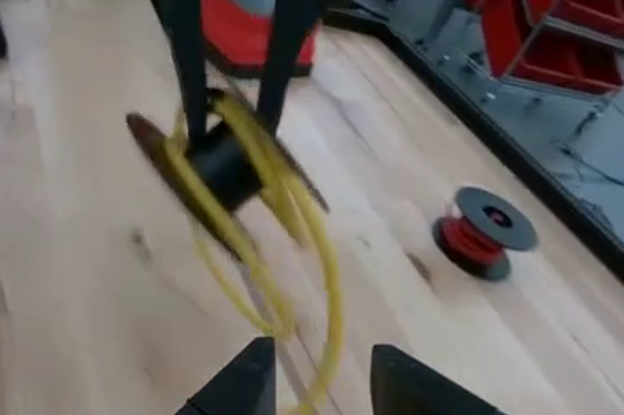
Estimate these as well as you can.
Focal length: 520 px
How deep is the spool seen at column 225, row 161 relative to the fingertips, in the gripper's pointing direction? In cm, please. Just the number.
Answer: 6.5
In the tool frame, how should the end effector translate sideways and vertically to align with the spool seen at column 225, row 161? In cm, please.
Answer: 2.7 left, 3.3 up
